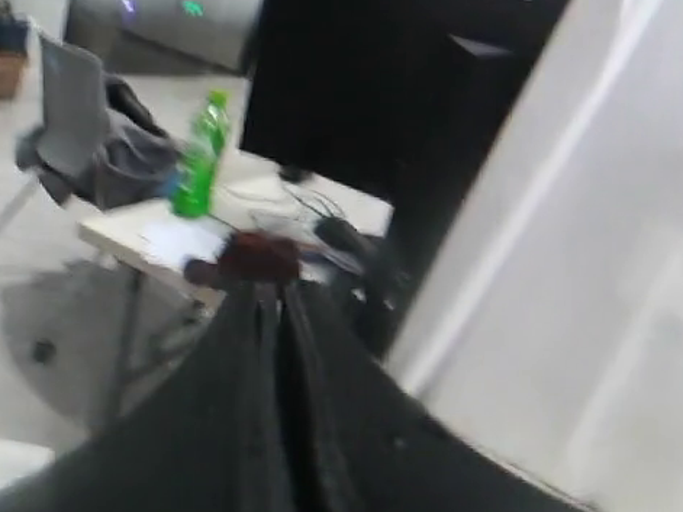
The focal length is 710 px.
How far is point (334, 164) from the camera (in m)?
1.018
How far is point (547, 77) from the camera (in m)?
0.667
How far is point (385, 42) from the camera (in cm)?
95.7
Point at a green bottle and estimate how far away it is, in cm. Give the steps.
Position in the image: (192, 200)
Endpoints: (188, 218), (217, 91)
Size in pixels = √((217 - 188)² + (218 - 91)²) = 130 px
Real size ≈ 22.1 cm
Depth = focal length · real size / size in pixels = 710 · 22.1 / 130 = 120.7 cm
